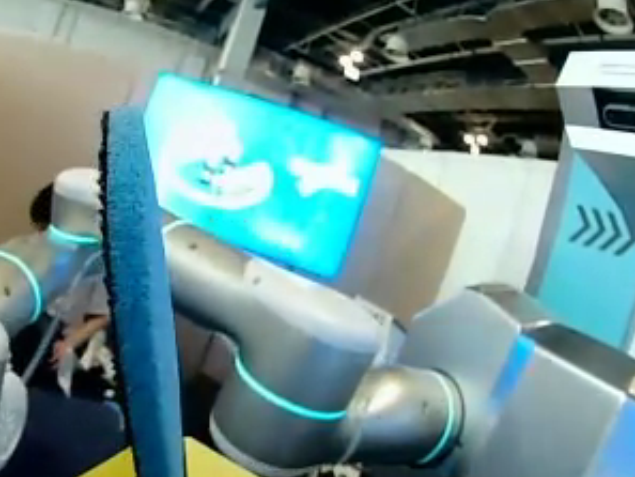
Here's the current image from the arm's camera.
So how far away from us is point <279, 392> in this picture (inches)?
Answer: 15.0
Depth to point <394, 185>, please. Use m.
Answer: 2.638
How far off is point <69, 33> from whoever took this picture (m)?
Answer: 5.868
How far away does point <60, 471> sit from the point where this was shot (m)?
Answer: 0.696
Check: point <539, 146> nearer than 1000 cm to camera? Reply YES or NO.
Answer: YES
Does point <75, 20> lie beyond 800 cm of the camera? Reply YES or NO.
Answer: NO
